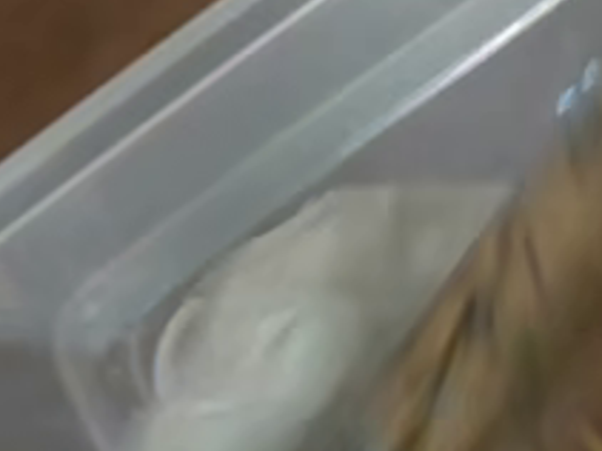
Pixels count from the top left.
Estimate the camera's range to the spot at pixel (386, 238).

Around 286 millimeters

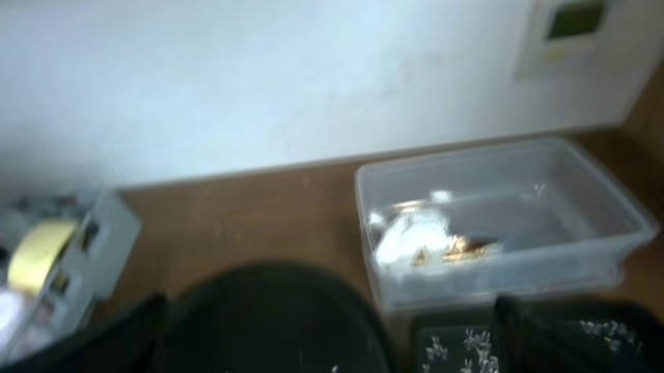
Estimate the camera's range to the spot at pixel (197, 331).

Around 465 millimeters

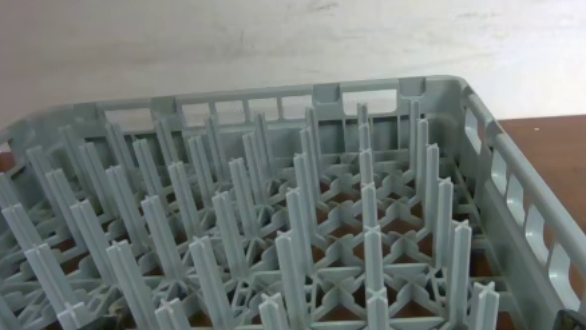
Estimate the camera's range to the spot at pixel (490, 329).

Around 212 millimeters

